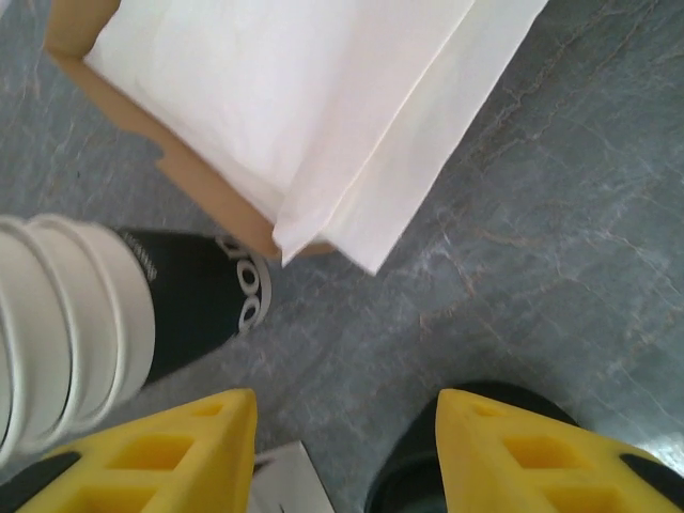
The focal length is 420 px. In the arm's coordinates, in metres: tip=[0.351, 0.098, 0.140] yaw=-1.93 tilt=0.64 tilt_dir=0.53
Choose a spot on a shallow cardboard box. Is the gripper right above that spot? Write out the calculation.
Shallow cardboard box: pixel (77, 21)
Where the gripper would land: (475, 310)
Error right in the image: about -0.225 m
Error up in the image: about 0.164 m
Image right, in the arm's axes = (cos(yaw), sin(yaw)) = (cos(-1.93), sin(-1.93)) = (-0.352, -0.936)
Image up, in the arm's axes = (-sin(yaw), cos(yaw)) = (0.936, -0.352)
Move = error right * image right + error up * image up = -0.225 * (-0.352, -0.936) + 0.164 * (0.936, -0.352) = (0.233, 0.153) m
Goal = tip + move = (0.351, 0.098) + (0.233, 0.153) = (0.584, 0.251) m
Distance to move = sqrt(0.233^2 + 0.153^2) = 0.279 m
Lined up (within 0.02 m)? 0.279 >= 0.02, so no
